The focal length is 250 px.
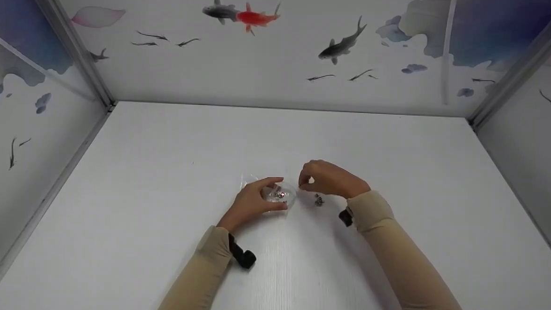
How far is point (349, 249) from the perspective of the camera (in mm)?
526

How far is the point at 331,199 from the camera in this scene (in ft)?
1.958

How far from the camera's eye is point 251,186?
0.542 metres

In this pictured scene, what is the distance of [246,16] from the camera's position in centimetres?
62.8

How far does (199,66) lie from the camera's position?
0.719m

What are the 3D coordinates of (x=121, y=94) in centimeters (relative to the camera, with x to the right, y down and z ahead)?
(-50.1, -19.5, 79.5)

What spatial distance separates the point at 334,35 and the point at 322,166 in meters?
0.372

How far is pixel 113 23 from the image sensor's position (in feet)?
2.096

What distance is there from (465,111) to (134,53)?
3.336 ft

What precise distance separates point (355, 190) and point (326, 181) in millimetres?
54

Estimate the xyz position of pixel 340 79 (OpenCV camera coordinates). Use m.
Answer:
(0.191, -0.223, 0.750)

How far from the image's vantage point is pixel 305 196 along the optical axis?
0.596 m

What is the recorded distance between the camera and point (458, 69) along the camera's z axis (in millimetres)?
717

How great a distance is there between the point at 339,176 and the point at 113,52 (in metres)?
0.710

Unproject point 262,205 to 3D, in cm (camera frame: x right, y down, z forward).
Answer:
(-2.8, 10.5, 52.3)

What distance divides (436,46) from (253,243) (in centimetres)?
67.8

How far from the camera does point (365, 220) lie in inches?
17.31
